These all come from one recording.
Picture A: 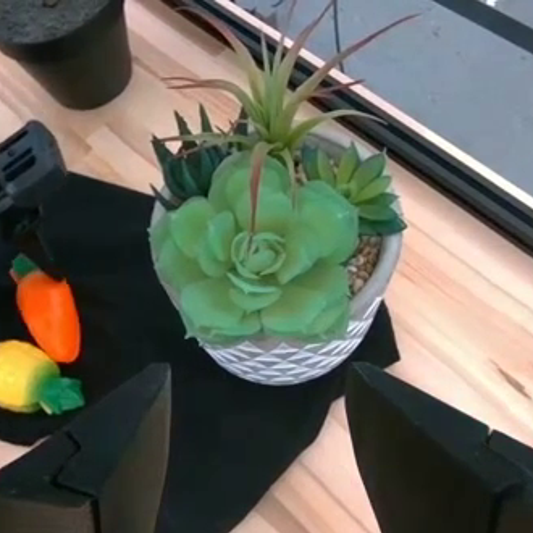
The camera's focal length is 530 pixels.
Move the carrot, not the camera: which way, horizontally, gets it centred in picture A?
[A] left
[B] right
[B] right
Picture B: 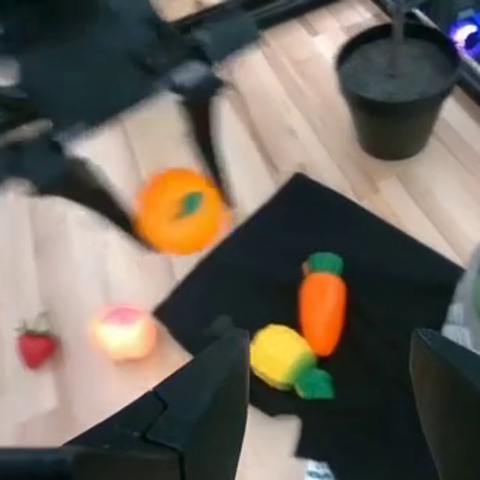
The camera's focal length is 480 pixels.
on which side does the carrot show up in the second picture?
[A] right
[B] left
[A] right
